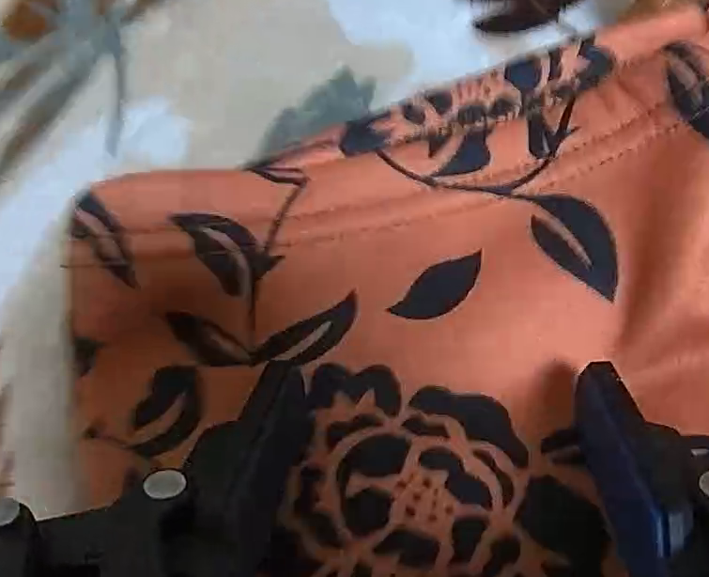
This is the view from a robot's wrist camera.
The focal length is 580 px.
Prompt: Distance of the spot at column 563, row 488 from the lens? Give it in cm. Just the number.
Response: 11.2

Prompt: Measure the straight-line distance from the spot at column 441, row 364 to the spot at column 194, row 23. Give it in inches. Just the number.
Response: 6.4

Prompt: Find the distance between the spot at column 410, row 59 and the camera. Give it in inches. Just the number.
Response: 7.0

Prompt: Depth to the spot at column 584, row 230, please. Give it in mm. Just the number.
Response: 132

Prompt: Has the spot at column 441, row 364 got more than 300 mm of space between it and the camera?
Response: no

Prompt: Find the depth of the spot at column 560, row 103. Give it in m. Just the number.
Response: 0.140

